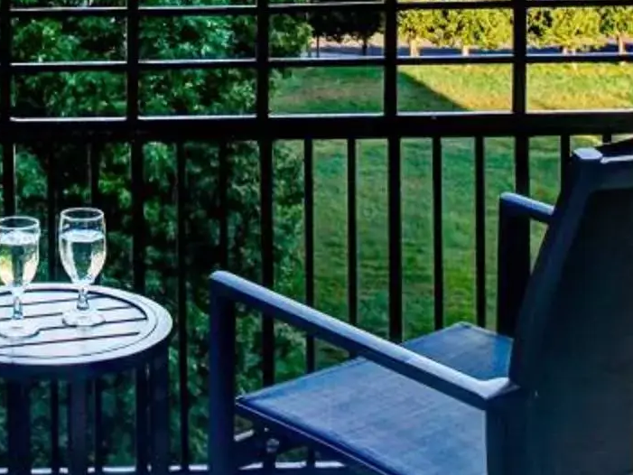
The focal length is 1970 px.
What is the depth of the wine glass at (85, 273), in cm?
306.6
